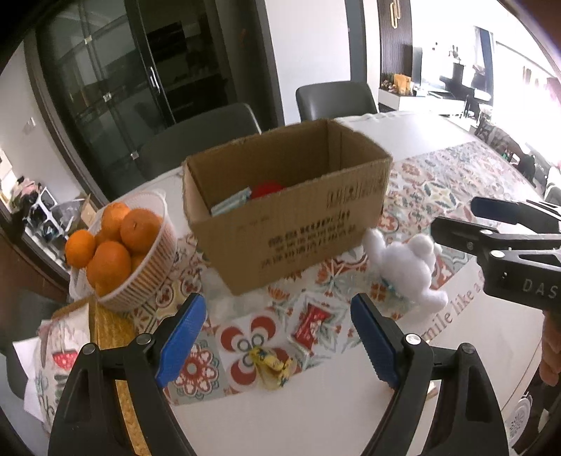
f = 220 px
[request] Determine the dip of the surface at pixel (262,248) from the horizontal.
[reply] 89 deg.
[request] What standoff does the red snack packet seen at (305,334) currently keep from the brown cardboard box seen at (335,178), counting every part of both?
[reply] 2.0 inches.
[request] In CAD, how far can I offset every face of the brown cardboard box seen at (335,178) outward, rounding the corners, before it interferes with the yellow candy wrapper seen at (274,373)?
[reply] 3.0 inches.
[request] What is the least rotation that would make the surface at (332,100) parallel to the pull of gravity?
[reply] 31 deg.
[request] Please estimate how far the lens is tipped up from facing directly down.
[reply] 41 deg.
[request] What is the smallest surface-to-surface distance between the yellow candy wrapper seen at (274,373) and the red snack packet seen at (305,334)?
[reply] 0.8 inches.
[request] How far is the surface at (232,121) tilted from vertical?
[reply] 22 deg.
